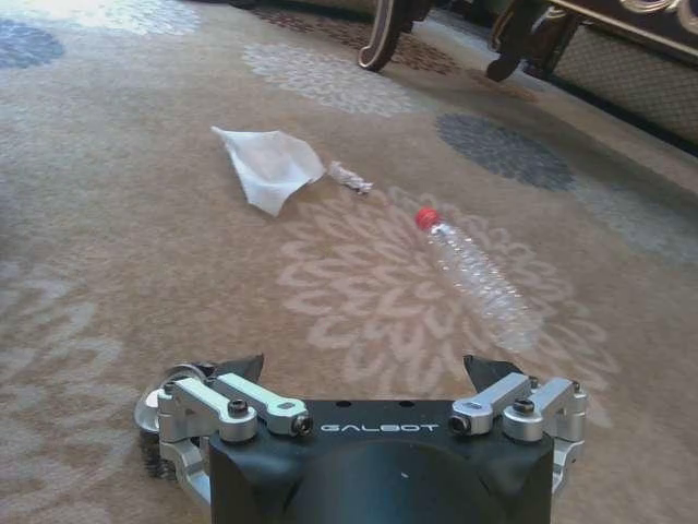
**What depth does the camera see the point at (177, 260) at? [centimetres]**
approx. 45.2 cm

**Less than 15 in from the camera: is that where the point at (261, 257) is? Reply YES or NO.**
NO

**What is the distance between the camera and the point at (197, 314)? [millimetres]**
approx. 406 mm

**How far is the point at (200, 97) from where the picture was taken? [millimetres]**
approx. 779 mm

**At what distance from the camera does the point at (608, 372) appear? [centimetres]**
approx. 51.3 cm

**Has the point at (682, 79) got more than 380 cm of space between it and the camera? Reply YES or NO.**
NO

